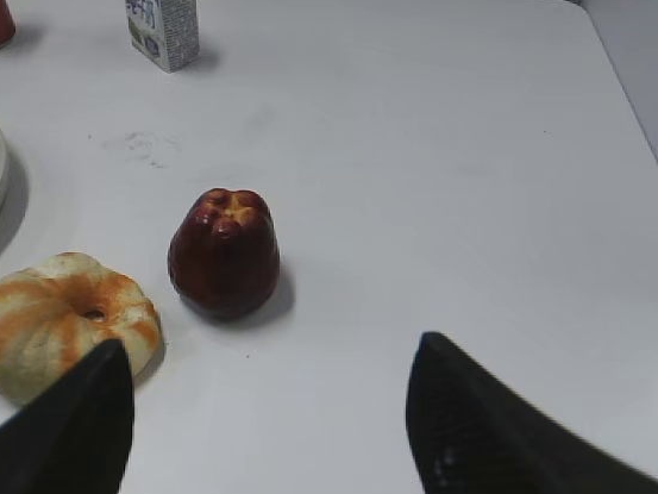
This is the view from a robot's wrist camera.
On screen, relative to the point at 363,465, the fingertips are higher.
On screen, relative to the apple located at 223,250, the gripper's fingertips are lower.
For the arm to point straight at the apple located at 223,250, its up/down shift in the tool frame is 60 mm down.
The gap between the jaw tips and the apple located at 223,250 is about 219 mm.
